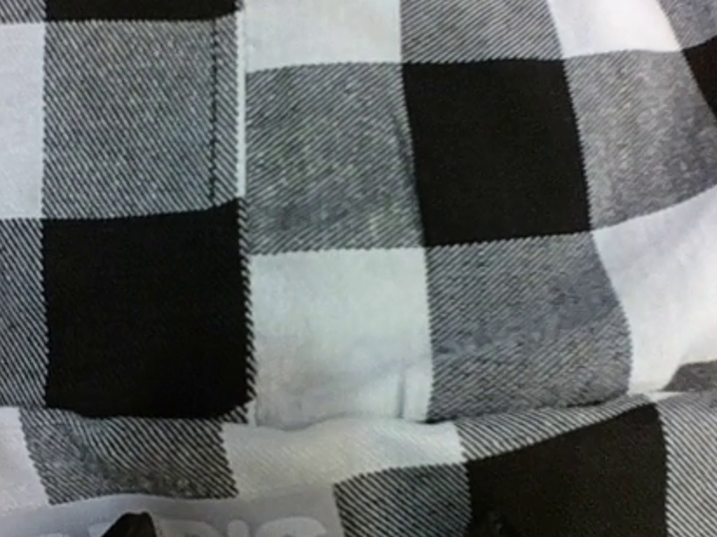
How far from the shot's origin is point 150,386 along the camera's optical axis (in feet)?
0.335

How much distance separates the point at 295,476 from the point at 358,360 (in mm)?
26

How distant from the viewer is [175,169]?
0.353 ft

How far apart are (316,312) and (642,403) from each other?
0.070 metres

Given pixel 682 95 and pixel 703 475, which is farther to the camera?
pixel 682 95

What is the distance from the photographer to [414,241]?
0.382 feet

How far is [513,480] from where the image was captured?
10.1cm

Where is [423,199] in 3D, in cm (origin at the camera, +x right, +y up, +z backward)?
(1.3, 1.4, -11.8)

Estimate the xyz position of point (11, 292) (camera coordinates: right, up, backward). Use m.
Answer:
(-0.065, -0.005, -0.098)

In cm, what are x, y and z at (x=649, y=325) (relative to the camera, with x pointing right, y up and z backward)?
(6.2, -1.2, -11.5)

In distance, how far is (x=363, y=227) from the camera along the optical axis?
115 millimetres

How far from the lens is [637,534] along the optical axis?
4.00 inches

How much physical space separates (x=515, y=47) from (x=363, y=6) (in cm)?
3.5

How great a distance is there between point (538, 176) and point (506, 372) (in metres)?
0.041

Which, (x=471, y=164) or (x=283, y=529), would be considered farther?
(x=471, y=164)

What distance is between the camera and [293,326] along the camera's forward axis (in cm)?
11.0

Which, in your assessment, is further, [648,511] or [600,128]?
[600,128]

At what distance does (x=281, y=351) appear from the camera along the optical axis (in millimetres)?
109

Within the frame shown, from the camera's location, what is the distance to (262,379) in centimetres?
10.7

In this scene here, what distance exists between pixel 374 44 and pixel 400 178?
0.096 feet

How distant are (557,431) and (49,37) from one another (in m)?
0.124
